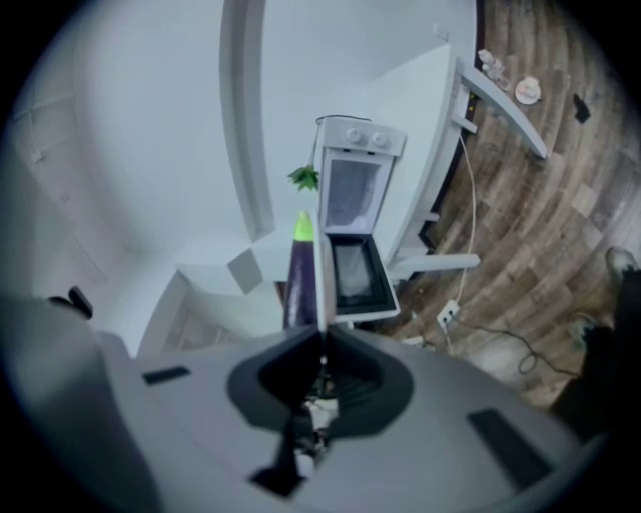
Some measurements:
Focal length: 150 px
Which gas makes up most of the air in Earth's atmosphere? Nitrogen
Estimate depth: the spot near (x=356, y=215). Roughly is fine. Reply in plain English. The range from the camera to the spot near (x=356, y=215) is 668 mm.
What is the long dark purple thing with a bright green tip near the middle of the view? It looks like an eggplant, possibly a toy one.
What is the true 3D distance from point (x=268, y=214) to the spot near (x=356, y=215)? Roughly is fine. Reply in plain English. The 3D distance between point (x=268, y=214) and the spot near (x=356, y=215) comes to 662 mm.
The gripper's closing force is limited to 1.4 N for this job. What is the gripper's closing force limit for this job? The closing force limit is 1.4 N.
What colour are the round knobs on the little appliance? White
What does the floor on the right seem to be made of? Wood or wood-look planks
